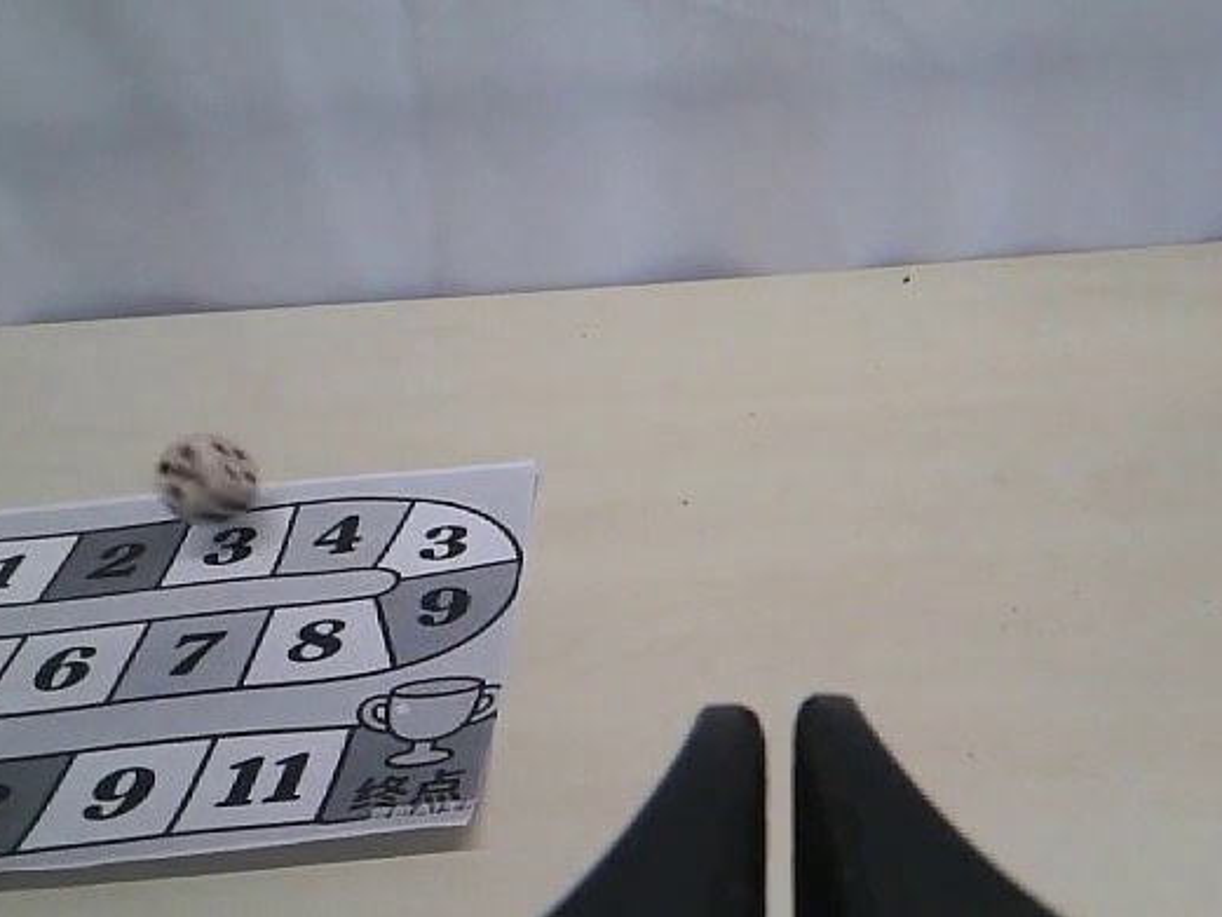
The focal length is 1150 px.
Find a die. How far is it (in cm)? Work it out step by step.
Pixel: (207, 474)
Endpoints: (206, 435), (206, 521)
Size in the image = 521 − 435 = 86 px
Real size ≈ 3.9 cm
Distance = focal length × real size ÷ size in the image = 1150 × 3.9 ÷ 86 = 52.2 cm
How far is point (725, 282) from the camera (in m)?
0.680
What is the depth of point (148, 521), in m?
0.507
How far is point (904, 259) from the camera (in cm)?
67.9
